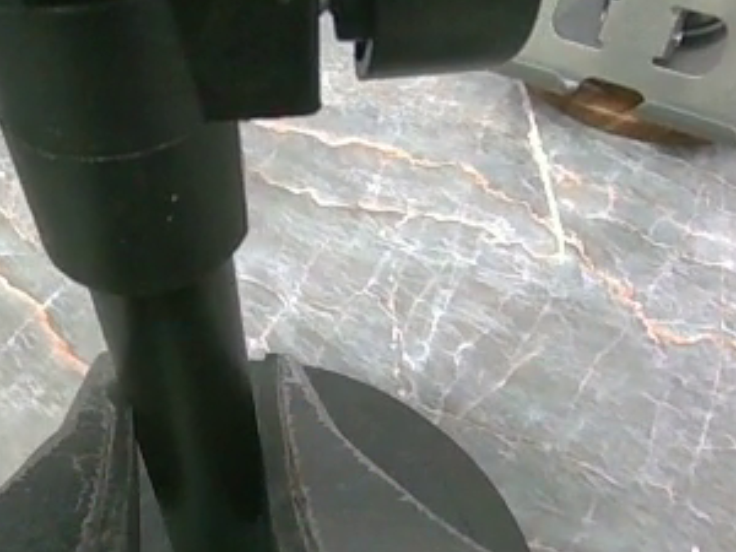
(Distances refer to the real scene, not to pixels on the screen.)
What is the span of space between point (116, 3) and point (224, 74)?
12 mm

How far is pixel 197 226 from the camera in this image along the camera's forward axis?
88 millimetres

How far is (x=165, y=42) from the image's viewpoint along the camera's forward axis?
0.07 meters

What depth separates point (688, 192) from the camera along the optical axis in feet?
0.85

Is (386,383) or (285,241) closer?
(386,383)

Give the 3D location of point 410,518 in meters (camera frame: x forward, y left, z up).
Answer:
(0.087, -0.004, -0.021)

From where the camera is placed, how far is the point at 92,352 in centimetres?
23.1

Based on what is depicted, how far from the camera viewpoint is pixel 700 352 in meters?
0.23

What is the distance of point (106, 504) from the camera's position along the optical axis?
0.290 ft

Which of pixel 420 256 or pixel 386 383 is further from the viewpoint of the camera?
pixel 420 256

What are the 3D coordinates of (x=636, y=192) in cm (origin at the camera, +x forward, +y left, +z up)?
(26.1, -6.9, 2.2)

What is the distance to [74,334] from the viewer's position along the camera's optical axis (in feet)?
0.77

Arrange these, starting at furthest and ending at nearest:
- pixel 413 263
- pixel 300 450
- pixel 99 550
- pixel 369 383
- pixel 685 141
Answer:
pixel 685 141 → pixel 413 263 → pixel 369 383 → pixel 300 450 → pixel 99 550

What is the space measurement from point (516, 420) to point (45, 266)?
125 millimetres

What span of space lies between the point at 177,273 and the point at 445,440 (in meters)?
0.12

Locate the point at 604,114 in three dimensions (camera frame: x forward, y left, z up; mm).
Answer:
(267, -63, 44)

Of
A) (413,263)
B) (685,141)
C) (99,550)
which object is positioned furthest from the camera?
(685,141)

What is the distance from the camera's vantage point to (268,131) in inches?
10.85

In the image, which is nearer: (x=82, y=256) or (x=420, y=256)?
(x=82, y=256)

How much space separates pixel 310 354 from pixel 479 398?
4.0 cm

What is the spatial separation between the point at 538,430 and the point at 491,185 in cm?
7.3

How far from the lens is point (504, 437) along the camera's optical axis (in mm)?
219

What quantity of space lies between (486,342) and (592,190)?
5.6 centimetres
